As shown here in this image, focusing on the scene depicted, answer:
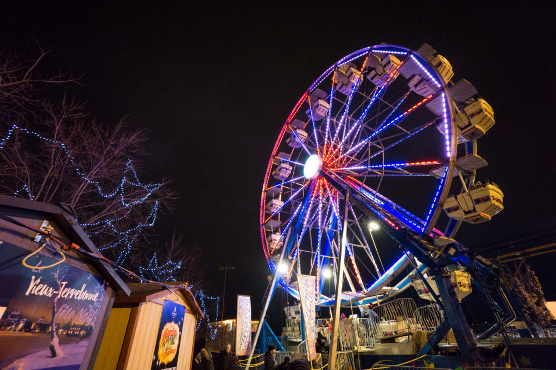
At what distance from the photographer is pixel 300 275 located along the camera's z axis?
877 centimetres

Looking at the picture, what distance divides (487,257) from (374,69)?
31.0 feet

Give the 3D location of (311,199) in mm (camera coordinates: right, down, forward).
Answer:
(1850, 814, 13891)

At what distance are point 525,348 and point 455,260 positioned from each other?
2.30 metres

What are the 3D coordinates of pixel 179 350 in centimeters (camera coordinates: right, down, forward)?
(-334, 563, 867)

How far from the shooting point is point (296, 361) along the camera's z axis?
3666mm

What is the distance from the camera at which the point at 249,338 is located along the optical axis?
10.5 metres

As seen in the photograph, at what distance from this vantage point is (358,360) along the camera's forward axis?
33.2 ft

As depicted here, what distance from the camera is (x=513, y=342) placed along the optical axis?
6.33 metres

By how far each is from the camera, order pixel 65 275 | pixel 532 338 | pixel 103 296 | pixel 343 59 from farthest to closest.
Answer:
pixel 343 59
pixel 532 338
pixel 103 296
pixel 65 275

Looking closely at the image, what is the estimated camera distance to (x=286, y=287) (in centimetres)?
1689

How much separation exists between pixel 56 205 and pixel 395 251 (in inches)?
1293

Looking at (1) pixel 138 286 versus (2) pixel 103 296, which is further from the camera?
(1) pixel 138 286

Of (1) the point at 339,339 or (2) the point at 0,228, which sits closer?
(2) the point at 0,228

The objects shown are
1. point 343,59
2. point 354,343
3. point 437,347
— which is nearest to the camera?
point 437,347

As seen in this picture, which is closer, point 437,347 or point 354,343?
point 437,347

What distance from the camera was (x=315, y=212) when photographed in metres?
14.8

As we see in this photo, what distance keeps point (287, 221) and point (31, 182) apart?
486 inches

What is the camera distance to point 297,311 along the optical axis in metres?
15.8

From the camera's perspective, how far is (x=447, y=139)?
8078mm

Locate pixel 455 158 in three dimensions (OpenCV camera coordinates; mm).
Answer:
(5396, -818, 7754)

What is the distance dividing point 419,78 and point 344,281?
1453cm

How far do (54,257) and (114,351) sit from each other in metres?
3.81
